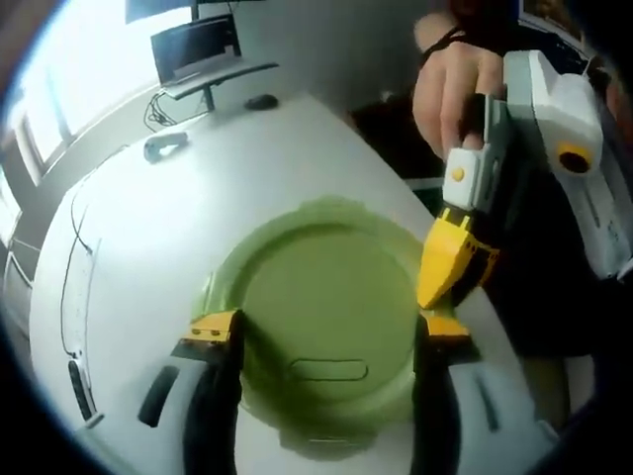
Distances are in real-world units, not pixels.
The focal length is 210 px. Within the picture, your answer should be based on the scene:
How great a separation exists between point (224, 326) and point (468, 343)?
0.124 metres

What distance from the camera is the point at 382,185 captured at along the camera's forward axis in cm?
30.4

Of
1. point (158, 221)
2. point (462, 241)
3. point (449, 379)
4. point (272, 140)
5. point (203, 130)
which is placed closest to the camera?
point (449, 379)

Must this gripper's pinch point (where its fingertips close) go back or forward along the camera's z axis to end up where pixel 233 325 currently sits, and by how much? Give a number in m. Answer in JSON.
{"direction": "back", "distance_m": 0.026}

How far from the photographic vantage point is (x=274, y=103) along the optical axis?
533 millimetres

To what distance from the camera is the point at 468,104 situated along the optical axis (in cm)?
8.0

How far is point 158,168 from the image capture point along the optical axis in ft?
1.157

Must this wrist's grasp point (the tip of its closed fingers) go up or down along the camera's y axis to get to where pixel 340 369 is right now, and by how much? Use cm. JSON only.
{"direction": "down", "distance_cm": 3.3}

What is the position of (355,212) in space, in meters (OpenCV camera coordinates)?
(0.027, -0.013, 0.167)

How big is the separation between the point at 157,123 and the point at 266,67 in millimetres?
451

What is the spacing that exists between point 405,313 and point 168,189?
0.404m

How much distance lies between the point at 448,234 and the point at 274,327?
11.7 cm

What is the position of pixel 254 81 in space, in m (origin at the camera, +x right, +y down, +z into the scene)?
(-0.335, -0.730, 0.816)

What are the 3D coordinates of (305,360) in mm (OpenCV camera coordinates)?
(-10, 79, 107)

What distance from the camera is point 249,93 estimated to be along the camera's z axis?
2.799ft

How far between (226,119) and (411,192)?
1.660ft

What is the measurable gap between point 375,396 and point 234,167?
365 mm

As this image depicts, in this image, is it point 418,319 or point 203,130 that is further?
point 203,130

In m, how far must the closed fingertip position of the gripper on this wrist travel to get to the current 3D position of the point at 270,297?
0.033

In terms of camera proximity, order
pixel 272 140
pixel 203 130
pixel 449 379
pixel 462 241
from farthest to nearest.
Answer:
pixel 203 130, pixel 272 140, pixel 462 241, pixel 449 379

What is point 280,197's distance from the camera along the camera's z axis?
286 millimetres

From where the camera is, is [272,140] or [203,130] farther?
[203,130]

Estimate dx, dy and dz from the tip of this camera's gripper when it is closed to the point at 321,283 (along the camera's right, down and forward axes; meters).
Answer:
(0.002, -0.013, 0.014)

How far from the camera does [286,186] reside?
300 mm

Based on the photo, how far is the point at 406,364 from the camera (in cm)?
10.1

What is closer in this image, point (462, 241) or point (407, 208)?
point (462, 241)

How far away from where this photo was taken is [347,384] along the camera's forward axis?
0.097 metres
